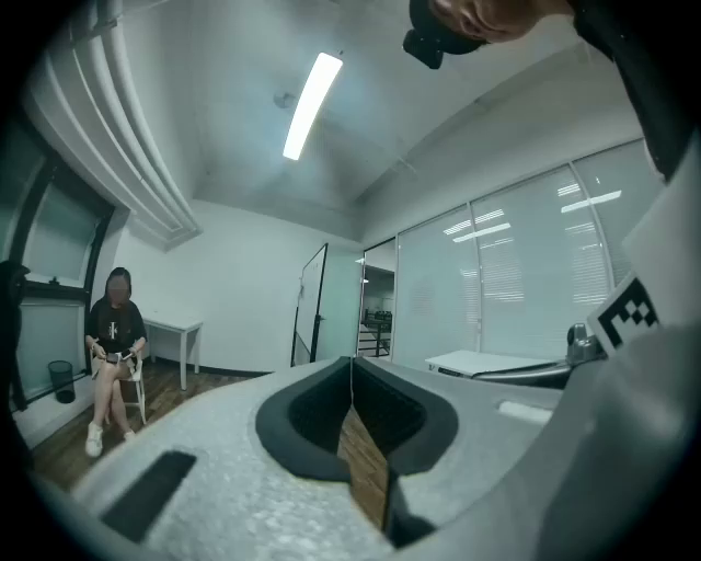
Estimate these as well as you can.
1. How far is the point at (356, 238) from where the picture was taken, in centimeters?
The point at (356, 238) appears at a camera distance of 326.0 centimeters.
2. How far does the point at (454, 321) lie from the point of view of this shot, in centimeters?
In camera coordinates, the point at (454, 321) has a depth of 148.8 centimeters.
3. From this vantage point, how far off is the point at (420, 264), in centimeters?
Relative to the camera, the point at (420, 264) sits at a depth of 199.3 centimeters.
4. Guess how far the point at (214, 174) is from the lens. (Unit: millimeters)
The point at (214, 174) has a depth from the camera of 2115 millimeters.
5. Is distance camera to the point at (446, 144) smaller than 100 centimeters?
no
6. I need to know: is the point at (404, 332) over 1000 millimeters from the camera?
yes
